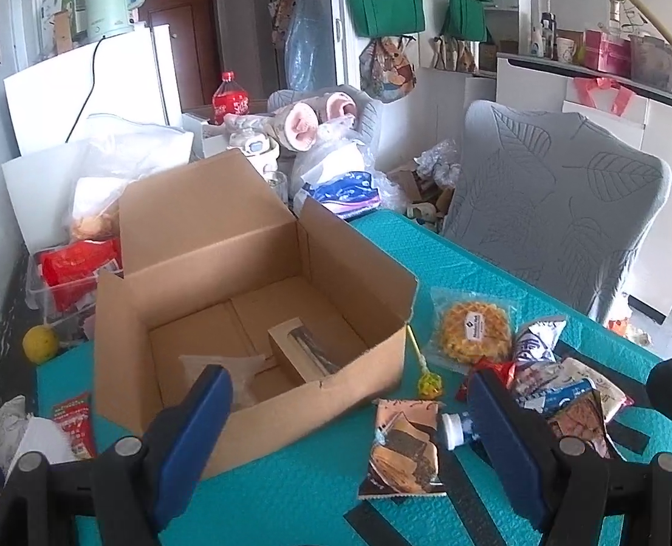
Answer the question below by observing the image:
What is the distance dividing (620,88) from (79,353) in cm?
181.7

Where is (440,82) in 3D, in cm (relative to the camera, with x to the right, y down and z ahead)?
(65.3, -120.8, 207.6)

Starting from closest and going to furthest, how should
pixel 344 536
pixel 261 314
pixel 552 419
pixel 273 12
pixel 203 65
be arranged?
pixel 344 536 < pixel 552 419 < pixel 261 314 < pixel 273 12 < pixel 203 65

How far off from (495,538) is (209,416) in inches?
10.29

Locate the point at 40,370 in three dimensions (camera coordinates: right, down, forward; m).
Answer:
(-0.408, 0.134, 0.381)

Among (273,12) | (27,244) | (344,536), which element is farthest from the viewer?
(273,12)

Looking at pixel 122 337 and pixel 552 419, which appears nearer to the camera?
pixel 552 419

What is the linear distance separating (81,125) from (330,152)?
730 mm

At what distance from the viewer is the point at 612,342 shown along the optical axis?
352mm

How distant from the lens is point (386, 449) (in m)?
0.279

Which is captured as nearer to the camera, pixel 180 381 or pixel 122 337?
pixel 122 337

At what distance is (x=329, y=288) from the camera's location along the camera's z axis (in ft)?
1.480

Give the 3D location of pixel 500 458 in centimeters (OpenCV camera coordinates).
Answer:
(4.2, 4.8, 8.1)

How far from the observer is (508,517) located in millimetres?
230

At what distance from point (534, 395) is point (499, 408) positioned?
0.245 meters

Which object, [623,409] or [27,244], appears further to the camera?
[27,244]

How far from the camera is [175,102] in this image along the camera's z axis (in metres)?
0.949

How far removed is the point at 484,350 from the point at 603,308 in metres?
0.337

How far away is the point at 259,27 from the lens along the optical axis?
264.4cm

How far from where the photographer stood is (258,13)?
257.2 cm

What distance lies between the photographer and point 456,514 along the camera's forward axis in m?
0.241

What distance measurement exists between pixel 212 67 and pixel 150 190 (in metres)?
3.638

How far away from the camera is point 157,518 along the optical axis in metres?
0.057
